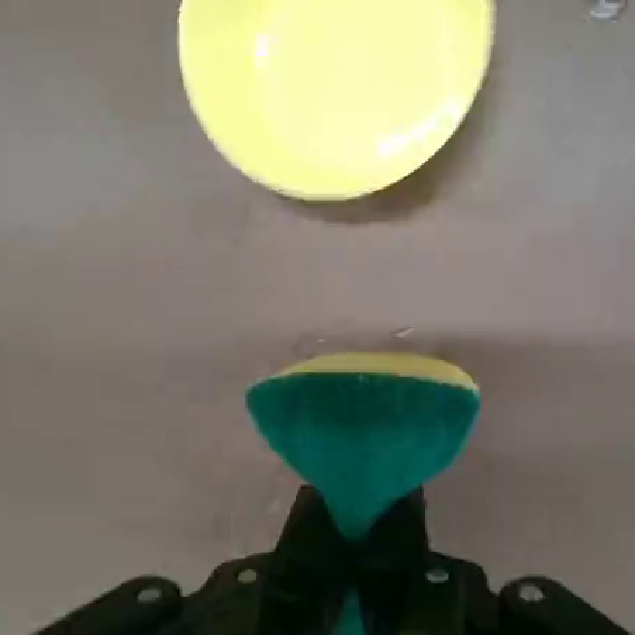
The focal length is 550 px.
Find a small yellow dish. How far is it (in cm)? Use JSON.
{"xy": [327, 97], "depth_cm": 24.2}
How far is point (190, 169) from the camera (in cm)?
26.4
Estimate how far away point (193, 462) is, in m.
0.291
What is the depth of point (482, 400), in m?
0.259
